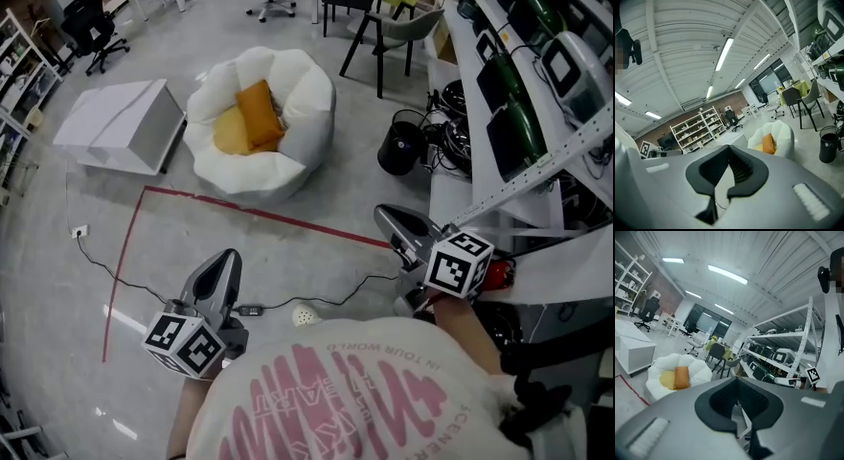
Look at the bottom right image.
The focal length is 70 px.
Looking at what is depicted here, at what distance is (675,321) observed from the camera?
2602 millimetres

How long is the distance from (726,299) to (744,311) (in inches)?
45.70

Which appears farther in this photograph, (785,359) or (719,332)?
(719,332)

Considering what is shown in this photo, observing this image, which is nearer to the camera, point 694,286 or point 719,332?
point 694,286

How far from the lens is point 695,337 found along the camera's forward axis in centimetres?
260.7

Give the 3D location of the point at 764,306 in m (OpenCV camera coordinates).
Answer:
(1.395, -1.567, 2.469)

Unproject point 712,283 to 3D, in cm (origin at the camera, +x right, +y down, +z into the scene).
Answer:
(-75.4, -263.4, 247.1)

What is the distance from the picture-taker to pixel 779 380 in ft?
0.748

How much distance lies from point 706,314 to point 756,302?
370.9 cm

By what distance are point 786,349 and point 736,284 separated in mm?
2582

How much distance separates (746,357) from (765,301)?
2128 millimetres

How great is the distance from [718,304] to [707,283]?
1.292 metres

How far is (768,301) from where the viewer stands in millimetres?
2142

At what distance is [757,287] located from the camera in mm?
1695

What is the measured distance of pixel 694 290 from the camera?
131.91 inches

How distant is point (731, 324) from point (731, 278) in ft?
11.058

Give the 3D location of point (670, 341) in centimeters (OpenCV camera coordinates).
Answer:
(-222.8, -11.9, 236.8)

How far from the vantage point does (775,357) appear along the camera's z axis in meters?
0.967

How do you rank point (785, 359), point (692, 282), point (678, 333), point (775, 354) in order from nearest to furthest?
point (785, 359) < point (775, 354) < point (692, 282) < point (678, 333)

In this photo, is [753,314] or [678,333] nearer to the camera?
[753,314]

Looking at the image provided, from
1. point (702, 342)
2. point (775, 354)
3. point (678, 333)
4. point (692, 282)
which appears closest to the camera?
point (775, 354)

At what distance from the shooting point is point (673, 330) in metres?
3.961

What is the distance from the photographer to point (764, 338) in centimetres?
145.6
